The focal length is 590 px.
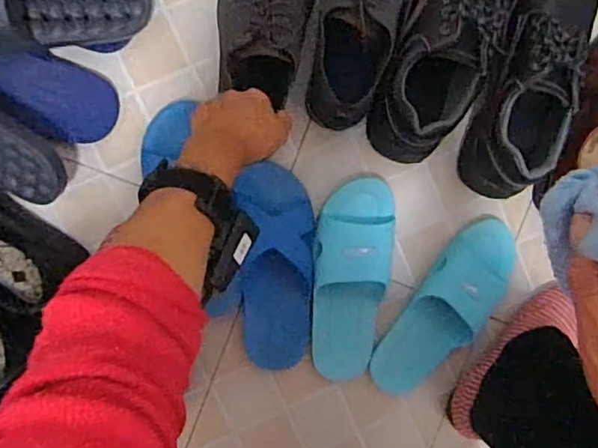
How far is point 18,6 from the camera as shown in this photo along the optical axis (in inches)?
24.89

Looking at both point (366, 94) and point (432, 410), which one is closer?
point (366, 94)

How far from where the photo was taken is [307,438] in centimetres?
76.8

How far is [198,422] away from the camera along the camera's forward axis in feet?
2.479

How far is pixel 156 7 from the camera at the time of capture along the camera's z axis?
714mm

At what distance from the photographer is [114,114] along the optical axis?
2.362 feet

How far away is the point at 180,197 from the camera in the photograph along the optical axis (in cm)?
41.8

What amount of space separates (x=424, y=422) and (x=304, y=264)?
278 millimetres

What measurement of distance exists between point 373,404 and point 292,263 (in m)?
0.224

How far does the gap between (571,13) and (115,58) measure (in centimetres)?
53.4

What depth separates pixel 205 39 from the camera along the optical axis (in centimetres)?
71.3

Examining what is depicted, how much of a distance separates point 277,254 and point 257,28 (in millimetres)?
248

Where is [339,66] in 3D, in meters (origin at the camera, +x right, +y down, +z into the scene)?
(0.044, -0.167, 0.635)

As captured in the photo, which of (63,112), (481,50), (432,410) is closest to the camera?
(481,50)

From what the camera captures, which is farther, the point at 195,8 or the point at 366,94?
the point at 195,8

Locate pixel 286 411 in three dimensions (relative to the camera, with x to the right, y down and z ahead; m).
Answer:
(-0.016, 0.243, 0.758)

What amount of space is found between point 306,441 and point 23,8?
59.9 centimetres

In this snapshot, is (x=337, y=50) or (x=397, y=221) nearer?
(x=337, y=50)

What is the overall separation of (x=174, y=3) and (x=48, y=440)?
57.7 cm

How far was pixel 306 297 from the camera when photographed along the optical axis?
719 mm

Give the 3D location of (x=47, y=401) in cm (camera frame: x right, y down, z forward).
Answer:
(-11.1, 7.9, 26.7)

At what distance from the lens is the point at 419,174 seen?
2.416ft

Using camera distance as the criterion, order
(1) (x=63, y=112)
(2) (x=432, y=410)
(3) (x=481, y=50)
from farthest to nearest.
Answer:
(2) (x=432, y=410), (1) (x=63, y=112), (3) (x=481, y=50)
